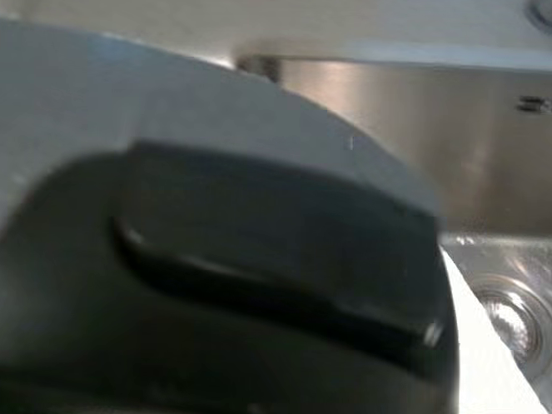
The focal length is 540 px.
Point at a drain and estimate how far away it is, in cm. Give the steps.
Location: (520, 316)
Edges: (493, 275), (551, 367)
Apparent size = √((551 − 493)² + (367 − 275)²) = 109 px
Actual size ≈ 10.4 cm
Distance = focal length × actual size / apparent size = 540 × 10.4 / 109 = 51.5 cm
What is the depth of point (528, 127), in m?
0.438
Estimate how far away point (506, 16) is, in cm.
41.1
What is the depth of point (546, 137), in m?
0.447
